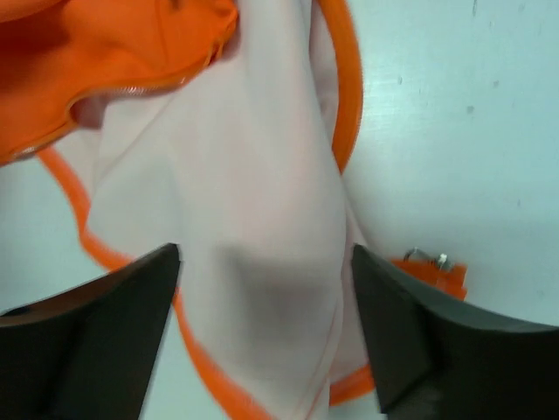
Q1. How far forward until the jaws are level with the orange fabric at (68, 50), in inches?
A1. Around 7.2 inches.

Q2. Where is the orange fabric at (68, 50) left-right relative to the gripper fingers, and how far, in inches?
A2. Left by 6.3 inches.

